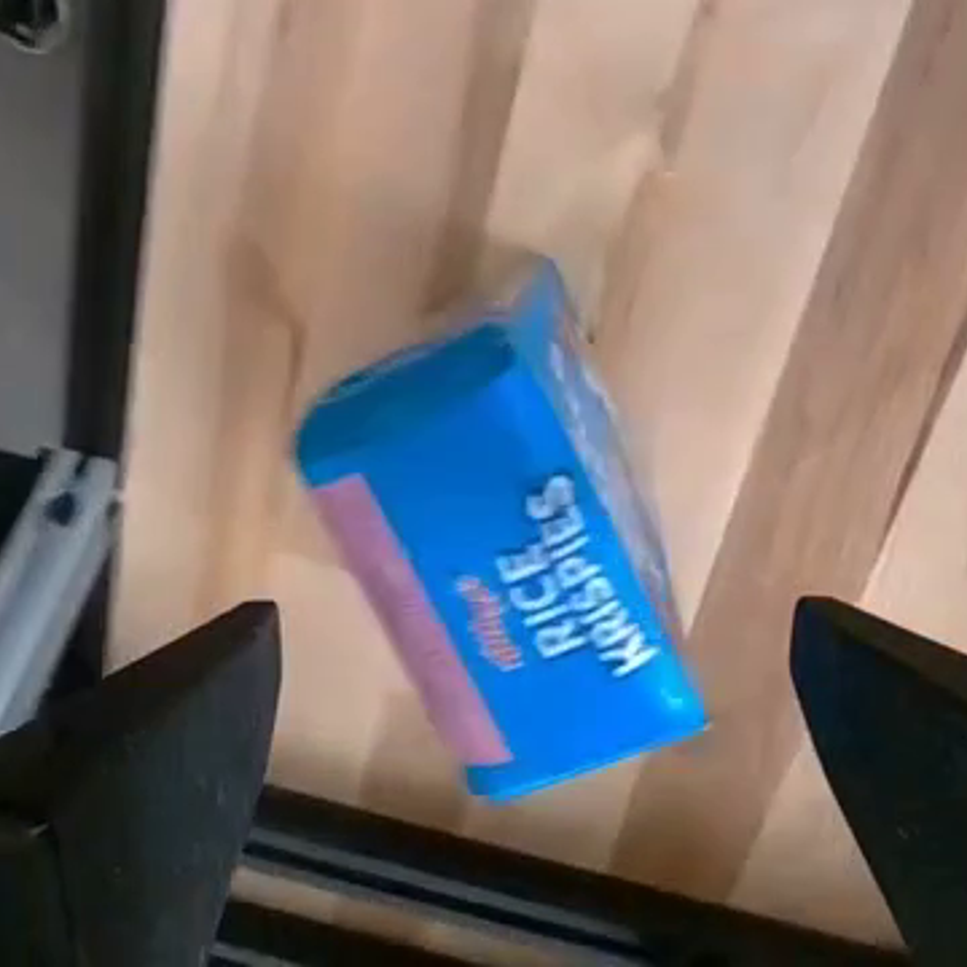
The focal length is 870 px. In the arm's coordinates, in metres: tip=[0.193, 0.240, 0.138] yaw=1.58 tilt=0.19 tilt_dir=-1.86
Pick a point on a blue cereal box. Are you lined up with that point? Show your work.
Blue cereal box: at (500, 565)
Where the gripper would land: (560, 567)
Gap right in the image ≈ -0.009 m
Gap up in the image ≈ 0.000 m
Image right, in the arm's axes = (cos(yaw), sin(yaw)) = (cos(1.58), sin(1.58)) = (-0.009, 1.000)
Image up, in the arm's axes = (-sin(yaw), cos(yaw)) = (-1.000, -0.009)
Move = gap right · image right + gap up · image up = -0.009 · (-0.009, 1.000) + 0.000 · (-1.000, -0.009) = (0.000, -0.009) m
Goal = tip + move = (0.193, 0.240) + (0.000, -0.009) = (0.193, 0.231) m
Length of the move = √(0.000² + (-0.009)²) = 0.009 m
Lined up (within 0.02 m)? 0.009 < 0.02, so yes
